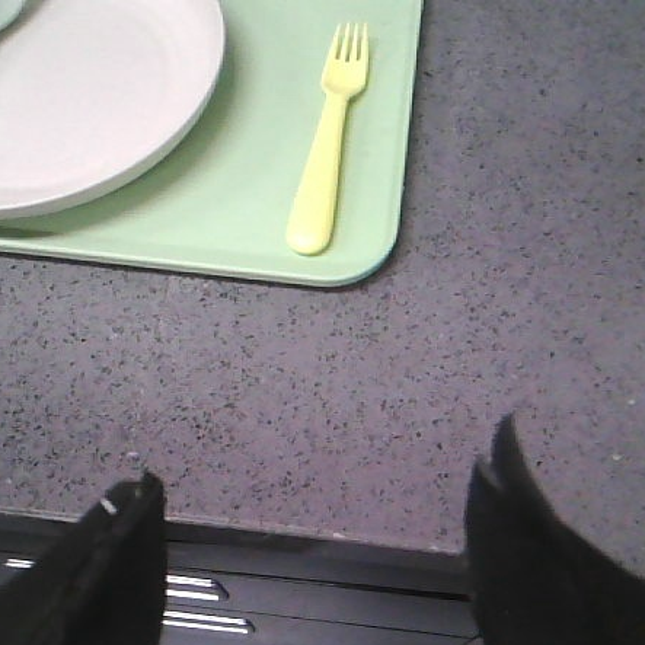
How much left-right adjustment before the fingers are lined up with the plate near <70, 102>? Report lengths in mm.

left by 133 millimetres

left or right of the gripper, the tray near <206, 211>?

left

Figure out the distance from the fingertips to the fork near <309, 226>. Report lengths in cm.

25.8 centimetres

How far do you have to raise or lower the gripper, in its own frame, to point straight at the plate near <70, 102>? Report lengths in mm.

up by 49 millimetres

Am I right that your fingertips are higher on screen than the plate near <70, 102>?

no

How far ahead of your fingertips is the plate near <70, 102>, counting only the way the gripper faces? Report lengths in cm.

33.3 centimetres

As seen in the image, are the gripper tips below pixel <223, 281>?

yes

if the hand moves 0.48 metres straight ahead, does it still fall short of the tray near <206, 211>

no

